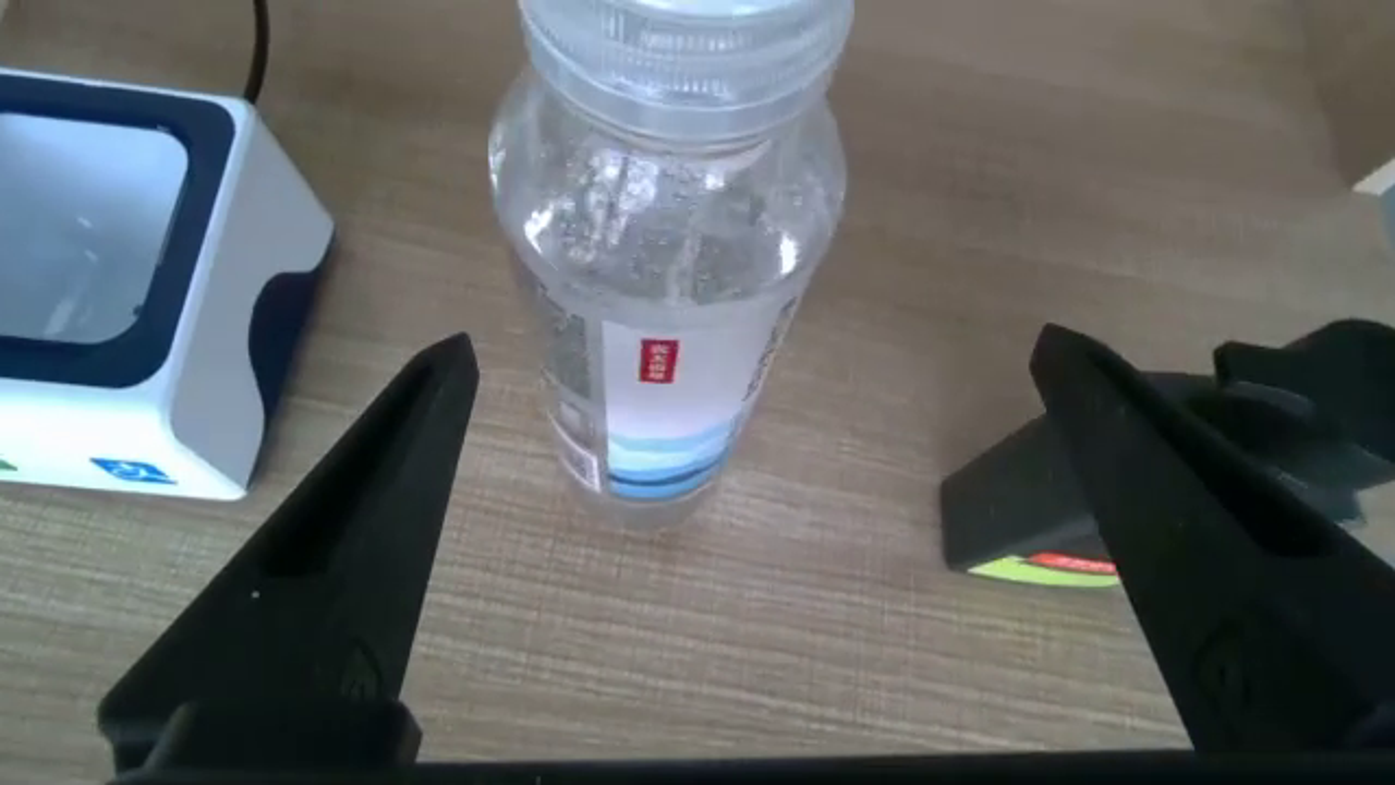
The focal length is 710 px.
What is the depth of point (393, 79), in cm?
30.2
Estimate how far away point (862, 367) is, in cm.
28.2
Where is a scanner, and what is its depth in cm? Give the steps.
Pixel: (208, 404)
Edges: (140, 491), (171, 93)
Span in the image = √((171 - 140)² + (491 - 93)²) = 399 px
Actual span ≈ 11.9 cm
Distance = focal length × actual span / span in the image = 710 × 11.9 / 399 = 21.2 cm
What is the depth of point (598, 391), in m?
0.131
